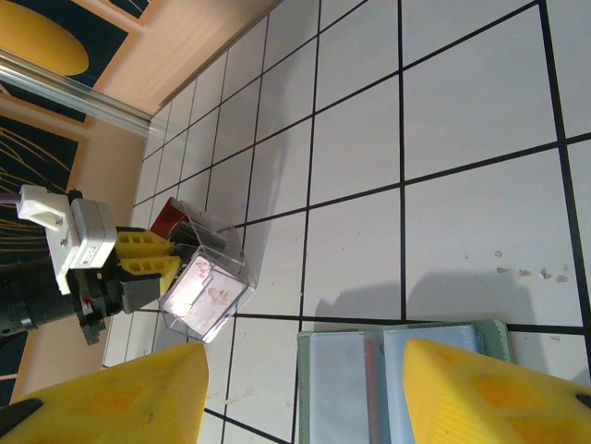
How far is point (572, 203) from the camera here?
0.189m

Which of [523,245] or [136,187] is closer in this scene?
[523,245]

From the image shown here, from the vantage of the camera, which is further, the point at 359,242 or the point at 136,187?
the point at 136,187

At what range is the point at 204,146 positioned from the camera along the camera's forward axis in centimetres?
54.6

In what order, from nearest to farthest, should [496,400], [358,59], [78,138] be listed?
1. [496,400]
2. [358,59]
3. [78,138]

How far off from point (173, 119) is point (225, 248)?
1.279 feet

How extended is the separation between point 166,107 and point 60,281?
0.521 meters

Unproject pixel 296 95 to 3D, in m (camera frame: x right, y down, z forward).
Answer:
(0.002, -0.142, 0.399)

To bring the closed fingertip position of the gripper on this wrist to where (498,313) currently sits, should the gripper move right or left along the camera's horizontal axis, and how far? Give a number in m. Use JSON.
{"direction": "right", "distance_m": 0.112}

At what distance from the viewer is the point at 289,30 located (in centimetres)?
44.2

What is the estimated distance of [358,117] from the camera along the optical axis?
1.054 ft

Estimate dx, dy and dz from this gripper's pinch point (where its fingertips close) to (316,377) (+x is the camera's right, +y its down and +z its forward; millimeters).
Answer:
(14, 83, 188)

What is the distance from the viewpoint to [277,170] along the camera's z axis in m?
0.393

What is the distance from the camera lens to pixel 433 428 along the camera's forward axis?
2.87 inches

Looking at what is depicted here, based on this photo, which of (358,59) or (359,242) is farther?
(358,59)

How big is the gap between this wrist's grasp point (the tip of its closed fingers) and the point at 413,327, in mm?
162

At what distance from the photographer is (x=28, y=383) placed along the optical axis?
640 mm

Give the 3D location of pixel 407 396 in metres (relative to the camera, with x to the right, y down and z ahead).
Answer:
(0.028, 0.042, 0.090)

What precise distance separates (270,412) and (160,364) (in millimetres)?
273

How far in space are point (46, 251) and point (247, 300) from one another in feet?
1.736

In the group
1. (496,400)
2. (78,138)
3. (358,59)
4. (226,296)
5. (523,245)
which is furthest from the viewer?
(78,138)

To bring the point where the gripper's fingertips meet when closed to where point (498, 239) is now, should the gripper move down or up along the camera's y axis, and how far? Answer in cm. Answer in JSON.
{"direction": "up", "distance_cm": 2.7}

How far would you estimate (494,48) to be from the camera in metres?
0.242

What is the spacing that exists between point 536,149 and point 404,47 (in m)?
0.147

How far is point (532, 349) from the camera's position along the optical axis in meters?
0.188

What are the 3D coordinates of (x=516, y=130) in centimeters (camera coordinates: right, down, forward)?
(13.4, -5.7, 21.9)

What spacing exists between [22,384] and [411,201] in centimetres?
73.7
